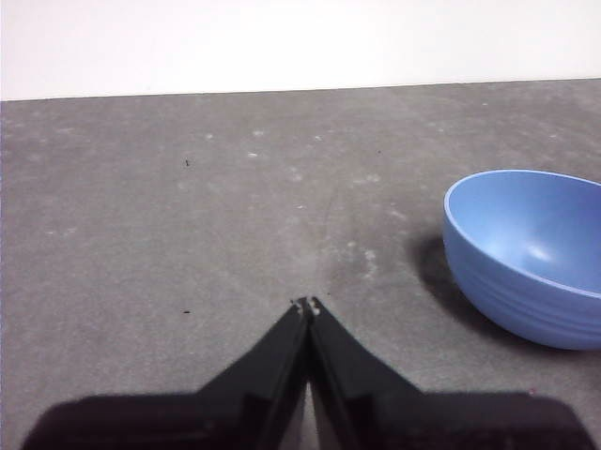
Between the spot at (356, 208) and the spot at (90, 295), the one that comes first in depth is the spot at (90, 295).
The vector from the spot at (198, 384) to the spot at (289, 202) has a length of 22.0 cm.
The depth of the spot at (36, 88) is 68.7 cm.
The depth of the spot at (457, 16) minus the depth of the spot at (98, 152) comes out to 25.8 cm.
Comparing the spot at (198, 384) with the spot at (289, 202), the object at greater depth is the spot at (289, 202).
